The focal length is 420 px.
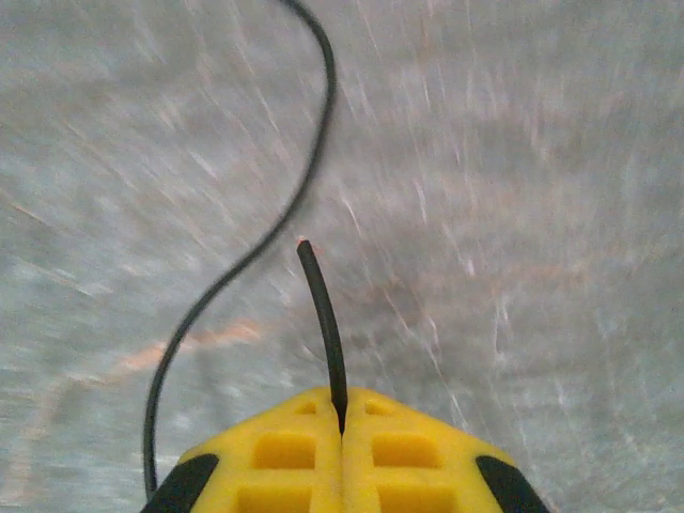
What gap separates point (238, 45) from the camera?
0.151m

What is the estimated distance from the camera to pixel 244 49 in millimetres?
151

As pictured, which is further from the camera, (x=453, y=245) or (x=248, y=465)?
(x=453, y=245)

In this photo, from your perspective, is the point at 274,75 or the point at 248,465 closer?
the point at 248,465

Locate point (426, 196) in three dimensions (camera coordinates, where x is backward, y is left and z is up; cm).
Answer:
(-14.3, -2.8, 1.9)

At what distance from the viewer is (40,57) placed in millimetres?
156

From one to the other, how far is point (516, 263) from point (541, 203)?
0.072 feet

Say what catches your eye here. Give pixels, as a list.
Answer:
- black cable (322, 294)

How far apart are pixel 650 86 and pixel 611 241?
55 millimetres

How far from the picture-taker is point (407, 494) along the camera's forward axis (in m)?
0.058

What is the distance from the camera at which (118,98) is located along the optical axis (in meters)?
0.153

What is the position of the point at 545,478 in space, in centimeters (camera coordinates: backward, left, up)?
(-13.4, -6.5, -7.3)

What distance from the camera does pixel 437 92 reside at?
0.145 metres

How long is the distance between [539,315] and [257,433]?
10.5 cm

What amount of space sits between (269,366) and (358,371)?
30 mm

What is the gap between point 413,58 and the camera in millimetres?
147

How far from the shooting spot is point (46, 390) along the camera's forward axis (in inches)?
5.80

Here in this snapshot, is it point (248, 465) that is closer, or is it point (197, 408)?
point (248, 465)
